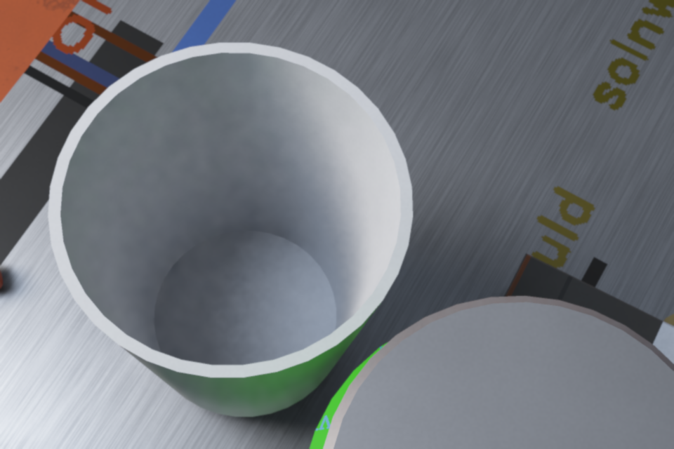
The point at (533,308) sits 260 mm from the camera.
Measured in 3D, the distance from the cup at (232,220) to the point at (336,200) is 49 mm.
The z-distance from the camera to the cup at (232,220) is 411 mm.
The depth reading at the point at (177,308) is 407 mm.
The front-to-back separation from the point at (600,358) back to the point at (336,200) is 120 mm.
